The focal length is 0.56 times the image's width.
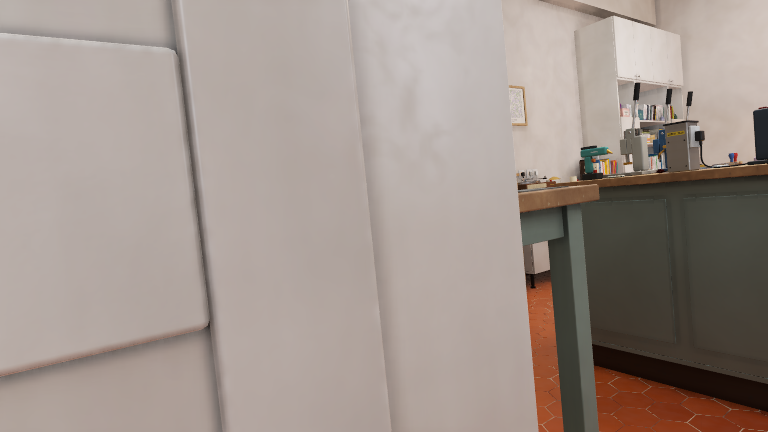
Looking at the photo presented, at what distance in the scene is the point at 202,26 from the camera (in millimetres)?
187

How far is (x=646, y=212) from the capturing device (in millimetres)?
1777

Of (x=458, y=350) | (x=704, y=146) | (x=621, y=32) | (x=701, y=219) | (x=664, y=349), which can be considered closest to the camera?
(x=458, y=350)

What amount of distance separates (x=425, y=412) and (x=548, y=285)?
12.313ft

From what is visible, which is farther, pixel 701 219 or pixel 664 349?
pixel 664 349

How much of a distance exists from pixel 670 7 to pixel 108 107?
6.924 m

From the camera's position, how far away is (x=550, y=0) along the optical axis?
14.760 feet

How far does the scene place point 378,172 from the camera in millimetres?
285

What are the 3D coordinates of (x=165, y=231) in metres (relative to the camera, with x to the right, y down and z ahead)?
(-0.089, 0.006, 0.178)

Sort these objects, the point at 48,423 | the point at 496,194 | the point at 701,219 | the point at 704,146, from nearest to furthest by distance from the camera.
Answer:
the point at 48,423
the point at 496,194
the point at 701,219
the point at 704,146

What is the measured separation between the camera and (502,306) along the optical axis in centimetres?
35.0

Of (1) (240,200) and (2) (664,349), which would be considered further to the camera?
(2) (664,349)

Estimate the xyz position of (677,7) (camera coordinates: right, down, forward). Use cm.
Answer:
(361.2, -256.6, 539.3)

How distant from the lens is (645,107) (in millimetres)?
4977

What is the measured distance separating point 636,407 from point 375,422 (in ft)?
6.076

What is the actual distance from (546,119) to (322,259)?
186.00 inches

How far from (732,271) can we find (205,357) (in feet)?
6.260

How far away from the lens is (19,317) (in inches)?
6.02

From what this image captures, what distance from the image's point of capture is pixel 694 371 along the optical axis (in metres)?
1.738

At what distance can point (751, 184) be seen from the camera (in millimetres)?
1497

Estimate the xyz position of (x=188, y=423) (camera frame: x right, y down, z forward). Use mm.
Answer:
(-83, 88, 187)

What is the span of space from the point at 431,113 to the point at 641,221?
180.5 cm

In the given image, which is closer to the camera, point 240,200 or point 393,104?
point 240,200
